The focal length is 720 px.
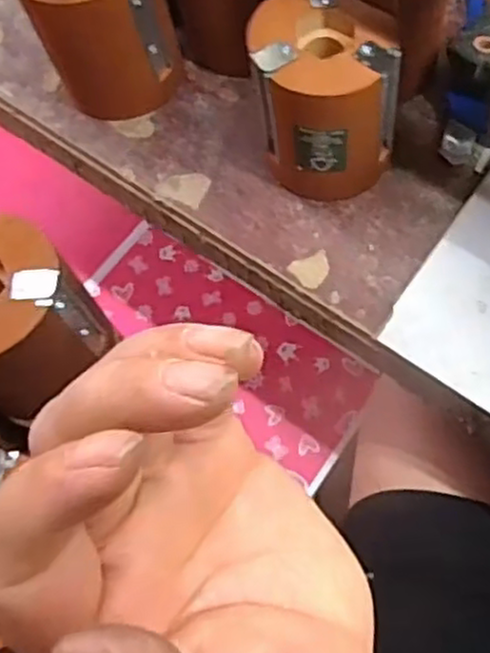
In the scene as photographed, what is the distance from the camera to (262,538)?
18.9 centimetres

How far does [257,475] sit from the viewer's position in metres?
0.197

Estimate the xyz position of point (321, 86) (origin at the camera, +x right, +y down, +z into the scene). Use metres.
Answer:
(0.037, -0.118, 0.343)

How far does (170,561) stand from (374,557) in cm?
33.9

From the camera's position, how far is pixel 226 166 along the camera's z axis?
44.9 cm

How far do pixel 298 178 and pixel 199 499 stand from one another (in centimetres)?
27.0

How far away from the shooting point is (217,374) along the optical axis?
0.135 meters

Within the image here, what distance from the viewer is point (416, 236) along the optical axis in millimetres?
415

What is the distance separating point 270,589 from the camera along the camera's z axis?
0.182 metres

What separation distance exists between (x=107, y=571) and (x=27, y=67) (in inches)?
16.97

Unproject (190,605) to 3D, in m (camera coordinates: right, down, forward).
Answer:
(-0.011, 0.061, 0.168)

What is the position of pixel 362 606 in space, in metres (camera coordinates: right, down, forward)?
(0.031, 0.072, 0.193)

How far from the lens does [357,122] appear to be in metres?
0.365

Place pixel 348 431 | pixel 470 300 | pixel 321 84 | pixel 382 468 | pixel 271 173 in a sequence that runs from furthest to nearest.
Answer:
pixel 348 431 > pixel 382 468 > pixel 271 173 > pixel 470 300 > pixel 321 84

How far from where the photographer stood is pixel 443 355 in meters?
0.370

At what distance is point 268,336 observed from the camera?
653 millimetres

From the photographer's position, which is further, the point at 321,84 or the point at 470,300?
the point at 470,300

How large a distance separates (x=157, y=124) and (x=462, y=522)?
326 mm

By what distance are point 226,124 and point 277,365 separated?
0.818 feet

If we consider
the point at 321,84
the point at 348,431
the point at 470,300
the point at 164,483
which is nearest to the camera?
the point at 164,483

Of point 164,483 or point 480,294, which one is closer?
point 164,483
